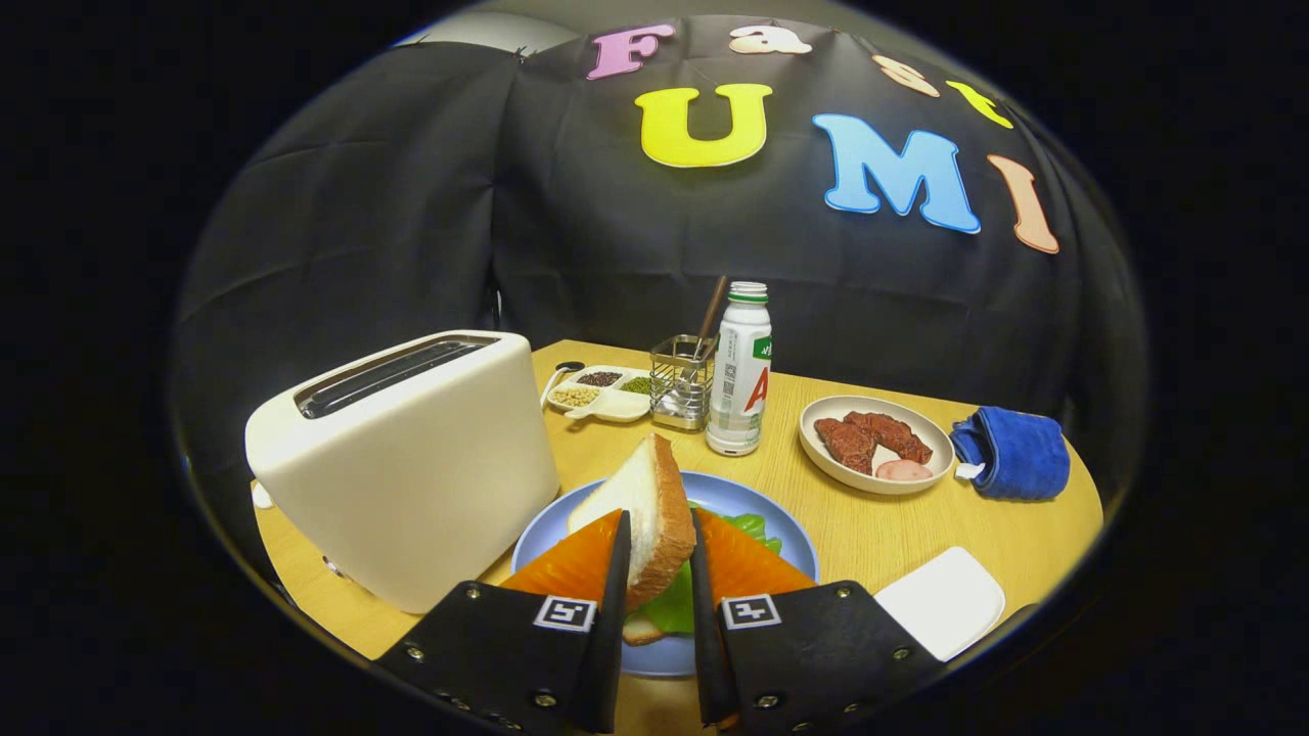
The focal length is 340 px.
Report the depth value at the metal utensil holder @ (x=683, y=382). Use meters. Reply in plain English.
Along the camera's viewing axis, the metal utensil holder @ (x=683, y=382) is 0.408 m out.
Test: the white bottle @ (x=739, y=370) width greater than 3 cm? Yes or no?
Yes
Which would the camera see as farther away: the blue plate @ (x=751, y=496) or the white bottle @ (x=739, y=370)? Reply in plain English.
When the blue plate @ (x=751, y=496) and the white bottle @ (x=739, y=370) are compared by camera distance, the farther is the white bottle.
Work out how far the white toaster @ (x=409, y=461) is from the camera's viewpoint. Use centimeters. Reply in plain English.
The white toaster @ (x=409, y=461) appears at a camera distance of 13.2 cm.
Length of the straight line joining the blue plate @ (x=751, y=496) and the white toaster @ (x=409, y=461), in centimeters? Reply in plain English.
The direct distance between the blue plate @ (x=751, y=496) and the white toaster @ (x=409, y=461) works out to 24.3 cm.
